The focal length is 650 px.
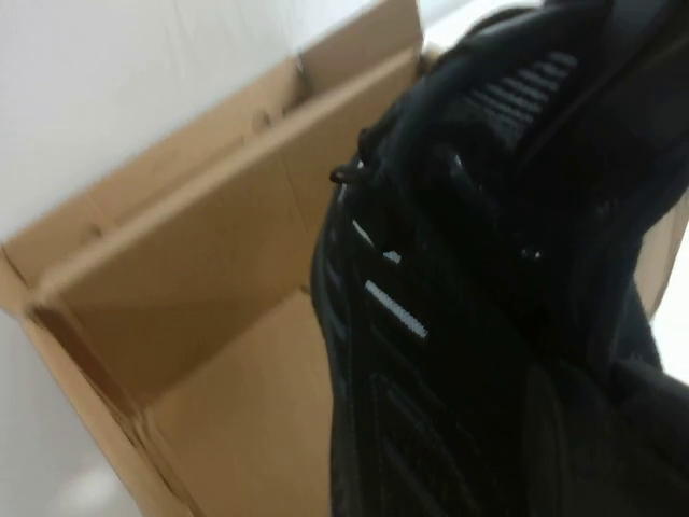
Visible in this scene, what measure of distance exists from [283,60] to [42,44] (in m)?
0.213

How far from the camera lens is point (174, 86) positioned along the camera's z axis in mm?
574

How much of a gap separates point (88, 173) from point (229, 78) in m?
0.153

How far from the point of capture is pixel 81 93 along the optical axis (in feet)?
1.738

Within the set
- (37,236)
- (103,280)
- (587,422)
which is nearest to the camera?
(587,422)

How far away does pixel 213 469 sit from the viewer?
416 mm

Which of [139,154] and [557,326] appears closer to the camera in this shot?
[557,326]

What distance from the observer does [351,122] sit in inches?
17.54

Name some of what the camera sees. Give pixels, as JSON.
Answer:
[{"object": "shoe", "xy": [431, 354]}]

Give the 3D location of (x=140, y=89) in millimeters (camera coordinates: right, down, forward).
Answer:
(-170, -155, 557)

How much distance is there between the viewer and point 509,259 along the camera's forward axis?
120 mm

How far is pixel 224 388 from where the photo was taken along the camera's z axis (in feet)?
1.488

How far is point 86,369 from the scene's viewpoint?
1.328ft

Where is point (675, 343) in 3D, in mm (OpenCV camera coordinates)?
(217, 46, 428)

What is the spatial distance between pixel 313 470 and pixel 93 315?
164mm

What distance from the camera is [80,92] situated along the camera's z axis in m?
0.529

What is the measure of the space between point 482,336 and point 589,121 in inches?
1.62

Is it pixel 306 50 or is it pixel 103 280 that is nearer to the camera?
pixel 103 280
